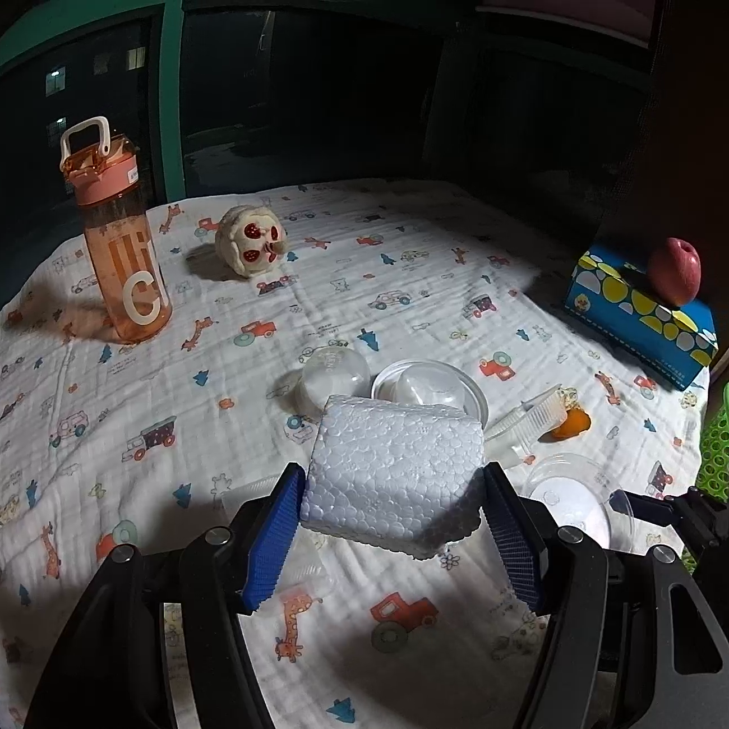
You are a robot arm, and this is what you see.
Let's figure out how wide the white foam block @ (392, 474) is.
58 millimetres

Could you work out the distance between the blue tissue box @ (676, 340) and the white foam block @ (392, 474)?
415 millimetres

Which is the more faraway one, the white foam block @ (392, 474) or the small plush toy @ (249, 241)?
the small plush toy

